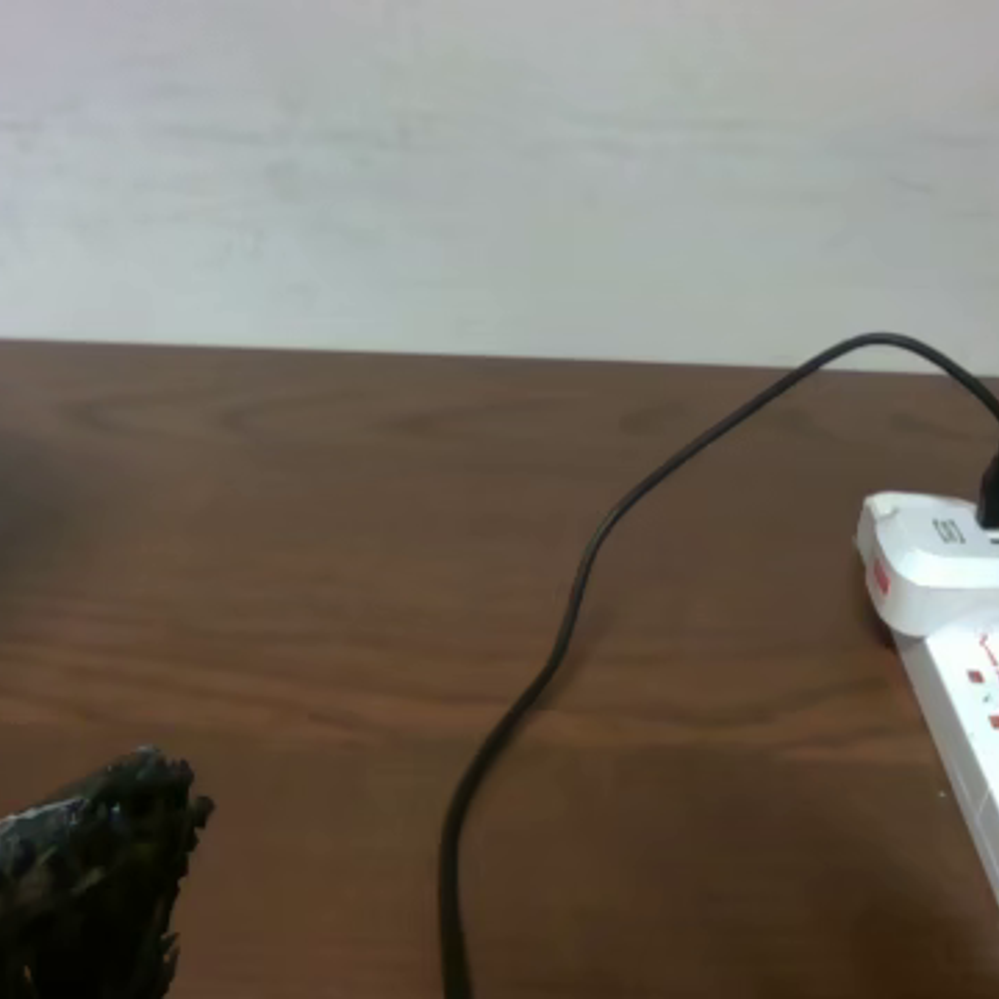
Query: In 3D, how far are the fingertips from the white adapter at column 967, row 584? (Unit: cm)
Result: 26.8
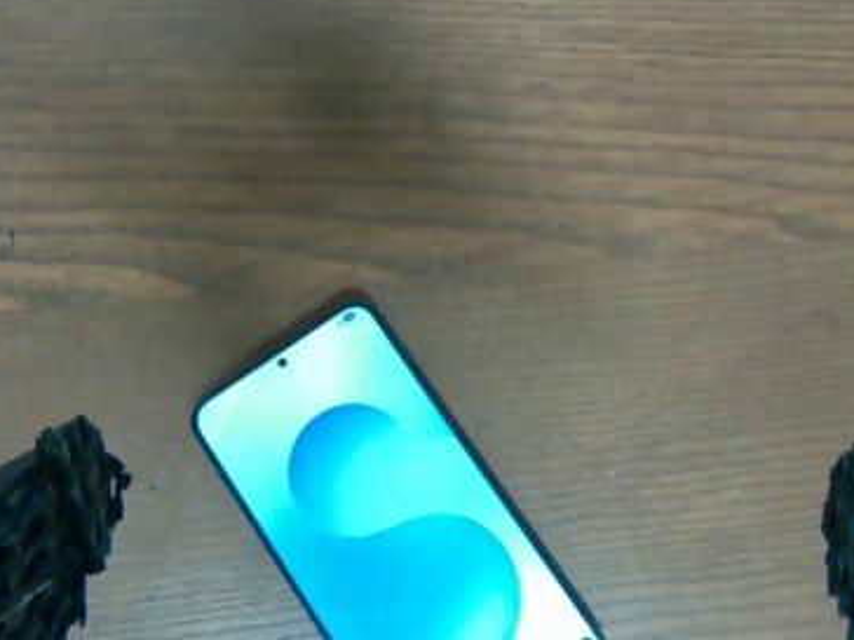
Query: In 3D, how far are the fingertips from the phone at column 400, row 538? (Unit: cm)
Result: 18.3
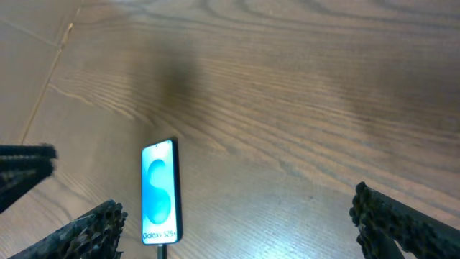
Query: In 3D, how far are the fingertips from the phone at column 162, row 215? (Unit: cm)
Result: 29.7
